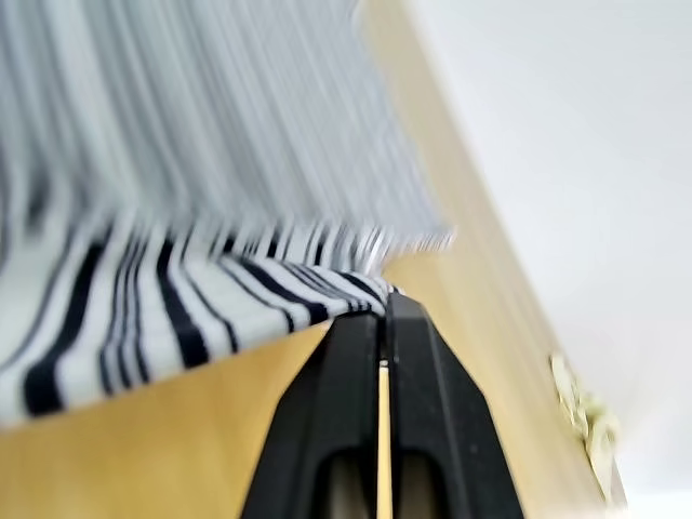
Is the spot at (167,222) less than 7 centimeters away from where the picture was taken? no
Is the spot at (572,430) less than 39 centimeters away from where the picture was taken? no
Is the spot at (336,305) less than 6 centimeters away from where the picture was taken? no
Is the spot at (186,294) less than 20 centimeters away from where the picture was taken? yes
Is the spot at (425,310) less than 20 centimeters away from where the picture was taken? yes
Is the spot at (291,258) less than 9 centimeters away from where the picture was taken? no
